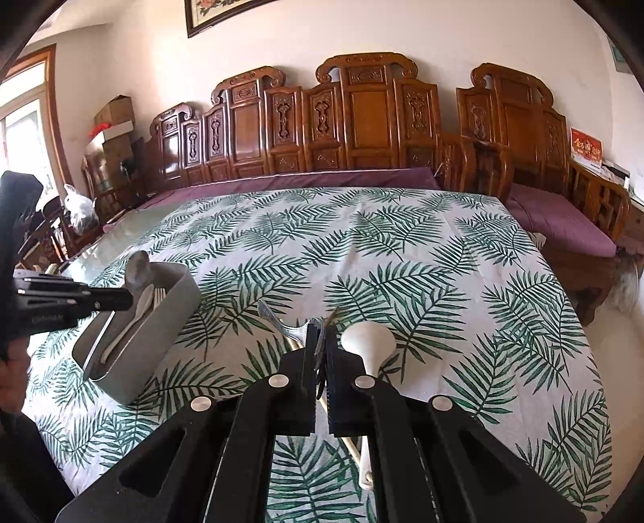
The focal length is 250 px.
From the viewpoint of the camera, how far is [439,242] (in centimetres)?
37.4

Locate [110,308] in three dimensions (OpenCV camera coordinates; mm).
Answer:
(-175, 31, 150)

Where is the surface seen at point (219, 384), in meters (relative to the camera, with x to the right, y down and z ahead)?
(-0.103, 0.115, 0.220)

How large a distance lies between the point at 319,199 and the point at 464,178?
42.1cm

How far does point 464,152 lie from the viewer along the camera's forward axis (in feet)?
1.79

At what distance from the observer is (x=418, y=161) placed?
3.479ft

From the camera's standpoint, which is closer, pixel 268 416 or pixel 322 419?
pixel 268 416

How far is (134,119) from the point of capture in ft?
4.57

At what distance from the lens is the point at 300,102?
1.10m

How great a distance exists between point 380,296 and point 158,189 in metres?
2.03

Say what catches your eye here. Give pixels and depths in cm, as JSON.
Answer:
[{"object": "purple-cushioned carved wooden bench", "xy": [362, 121], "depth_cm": 105.4}, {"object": "grey tray", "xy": [177, 306], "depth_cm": 27.8}]

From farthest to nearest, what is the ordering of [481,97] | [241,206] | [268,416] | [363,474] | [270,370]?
[481,97] → [241,206] → [270,370] → [363,474] → [268,416]

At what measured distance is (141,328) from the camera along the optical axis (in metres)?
0.22

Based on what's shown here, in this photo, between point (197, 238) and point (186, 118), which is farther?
point (186, 118)

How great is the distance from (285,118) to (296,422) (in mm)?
1411

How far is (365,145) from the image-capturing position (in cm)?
110.2

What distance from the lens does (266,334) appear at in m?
0.27

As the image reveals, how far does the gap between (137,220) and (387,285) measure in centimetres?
92.5
